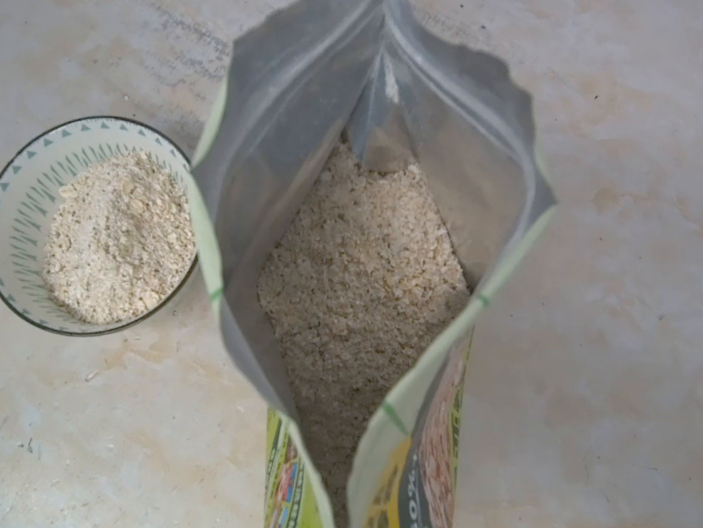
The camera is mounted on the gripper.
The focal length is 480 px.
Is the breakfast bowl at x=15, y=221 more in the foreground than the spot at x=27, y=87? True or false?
True.
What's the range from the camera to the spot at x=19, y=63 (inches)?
14 inches.
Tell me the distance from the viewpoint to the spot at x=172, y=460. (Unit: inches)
11 inches.
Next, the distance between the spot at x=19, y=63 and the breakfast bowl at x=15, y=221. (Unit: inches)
6 inches.
